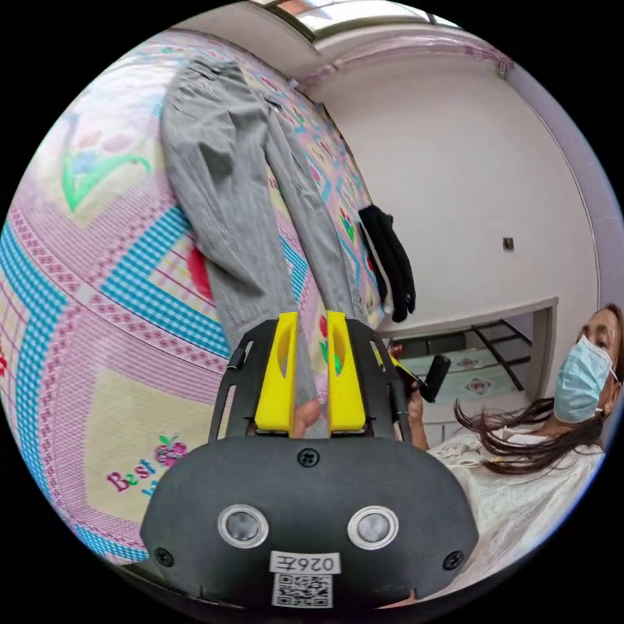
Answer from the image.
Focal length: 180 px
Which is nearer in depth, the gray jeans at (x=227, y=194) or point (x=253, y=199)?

The gray jeans at (x=227, y=194).

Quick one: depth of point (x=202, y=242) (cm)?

Around 17 cm.

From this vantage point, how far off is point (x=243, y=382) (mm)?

Around 77 mm.

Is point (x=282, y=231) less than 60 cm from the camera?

Yes.

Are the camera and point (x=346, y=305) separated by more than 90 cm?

No.

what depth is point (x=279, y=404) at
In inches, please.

Around 3 in.

